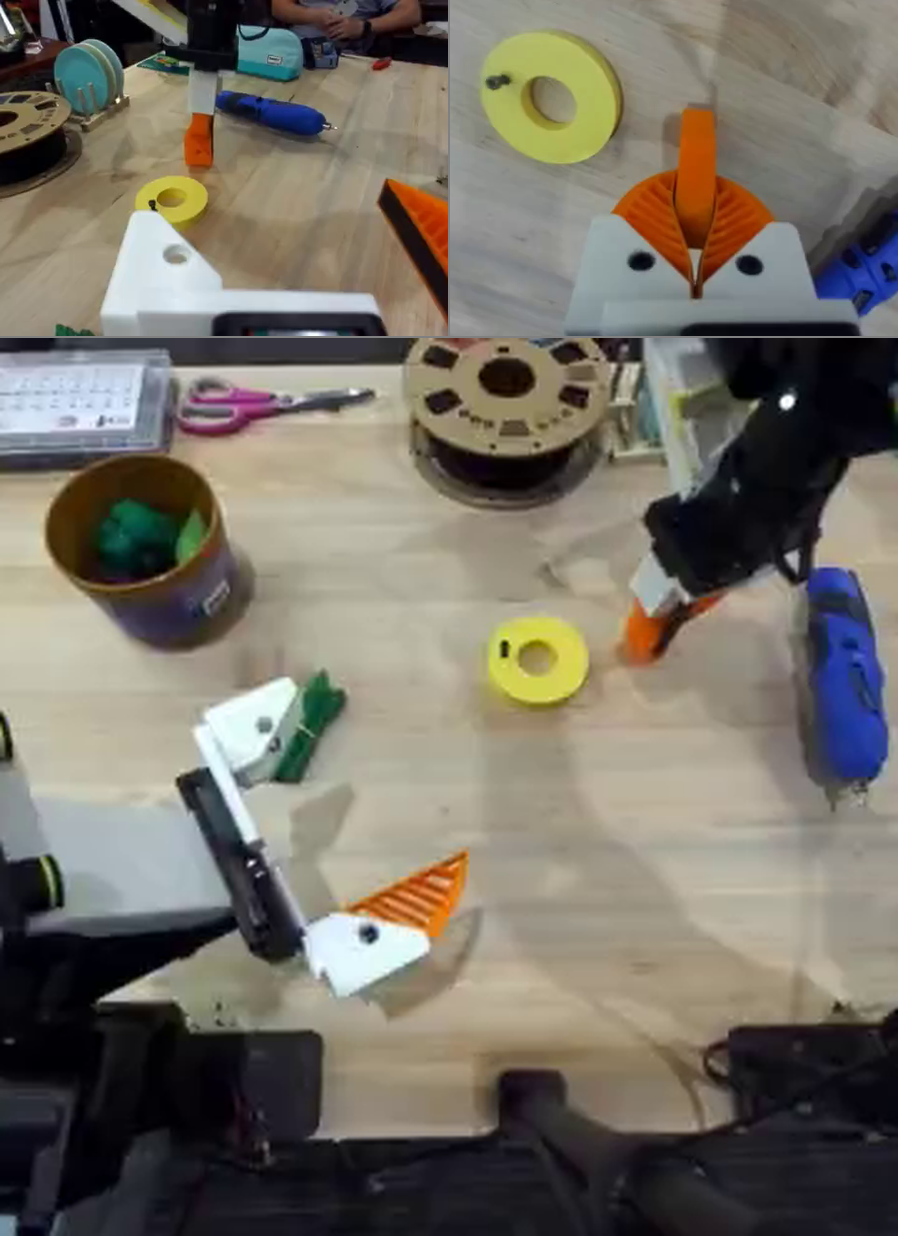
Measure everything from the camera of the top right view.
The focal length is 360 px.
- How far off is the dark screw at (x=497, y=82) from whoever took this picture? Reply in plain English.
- Looking through the camera, the dark screw at (x=497, y=82) is about 8.5 inches away.
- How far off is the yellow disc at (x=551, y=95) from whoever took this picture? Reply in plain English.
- Looking through the camera, the yellow disc at (x=551, y=95) is about 9.7 inches away.
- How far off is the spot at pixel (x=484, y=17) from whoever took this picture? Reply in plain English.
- Looking through the camera, the spot at pixel (x=484, y=17) is about 8.9 inches away.
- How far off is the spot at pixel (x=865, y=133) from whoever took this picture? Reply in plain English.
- Looking through the camera, the spot at pixel (x=865, y=133) is about 9.6 inches away.
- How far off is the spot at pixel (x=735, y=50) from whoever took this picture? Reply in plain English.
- Looking through the camera, the spot at pixel (x=735, y=50) is about 8.8 inches away.
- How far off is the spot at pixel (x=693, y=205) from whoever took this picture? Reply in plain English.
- Looking through the camera, the spot at pixel (x=693, y=205) is about 7.1 inches away.
